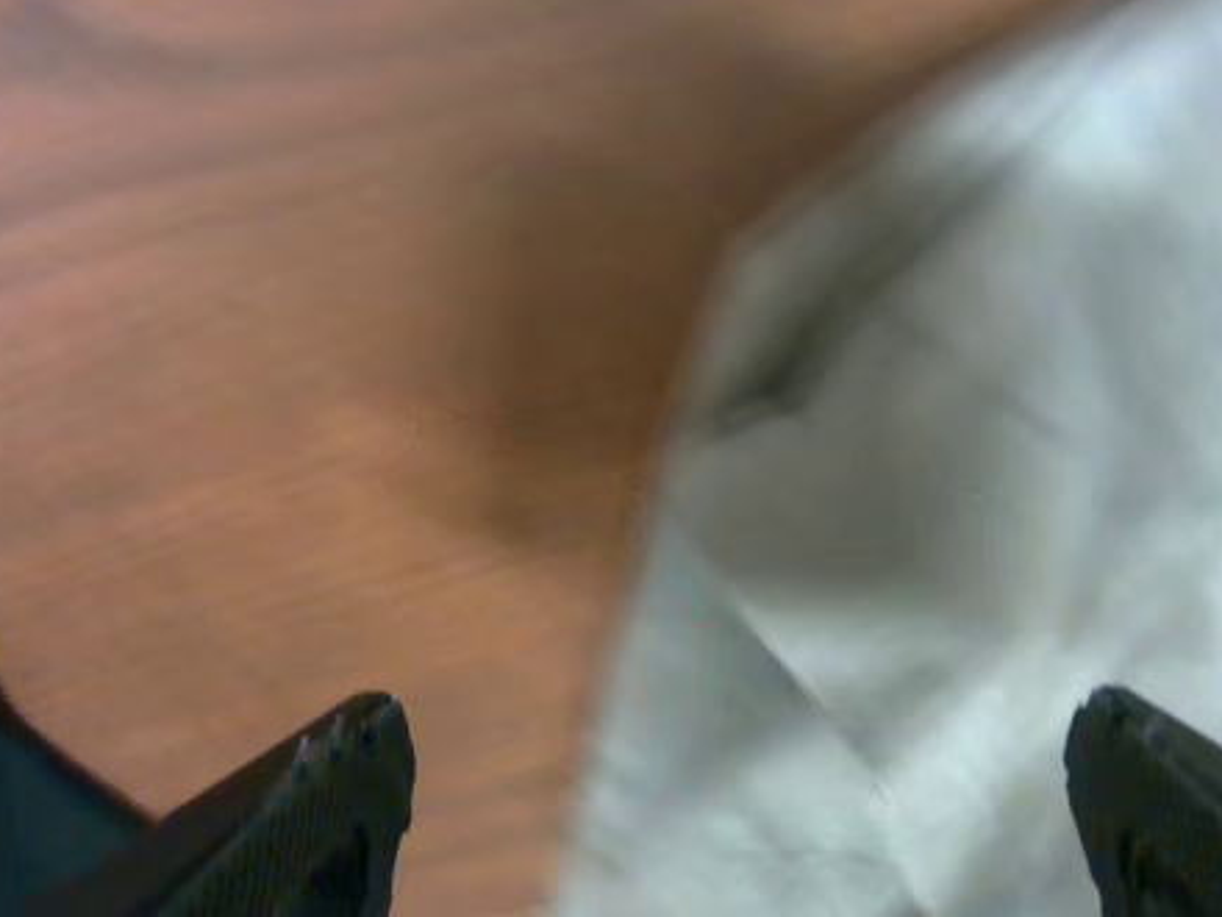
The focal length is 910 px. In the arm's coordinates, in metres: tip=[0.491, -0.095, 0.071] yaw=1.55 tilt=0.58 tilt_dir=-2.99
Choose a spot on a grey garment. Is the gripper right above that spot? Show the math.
Grey garment: pixel (1190, 454)
Going straight down, the gripper lands at: (783, 641)
Offset right in the image ≈ 0.075 m
Offset up in the image ≈ 0.037 m
Image right, in the arm's axes = (cos(yaw), sin(yaw)) = (cos(1.55), sin(1.55)) = (0.021, 1.000)
Image up, in the arm's axes = (-sin(yaw), cos(yaw)) = (-1.000, 0.021)
Move = offset right × image right + offset up × image up = 0.075 × (0.021, 1.000) + 0.037 × (-1.000, 0.021) = (-0.035, 0.076) m
New position = tip + move = (0.491, -0.095) + (-0.035, 0.076) = (0.456, -0.019) m
Distance to move = √((-0.035)² + 0.076²) = 0.084 m
Lined up (within 0.02 m)? 0.084 ≥ 0.02, so no
